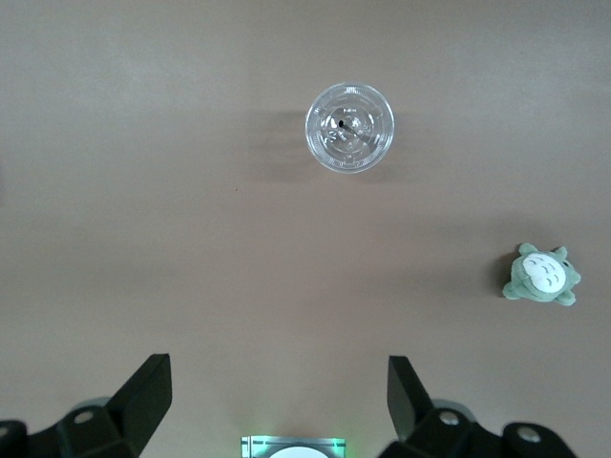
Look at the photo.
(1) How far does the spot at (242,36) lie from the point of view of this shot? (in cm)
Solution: approx. 51.4 cm
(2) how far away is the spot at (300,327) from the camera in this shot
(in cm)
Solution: approx. 63.1 cm
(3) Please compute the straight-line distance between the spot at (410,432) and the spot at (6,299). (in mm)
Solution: approx. 744 mm
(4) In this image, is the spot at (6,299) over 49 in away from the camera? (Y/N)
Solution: N
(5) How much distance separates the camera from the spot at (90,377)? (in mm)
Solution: approx. 658 mm
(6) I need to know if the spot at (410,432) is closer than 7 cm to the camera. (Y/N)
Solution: N
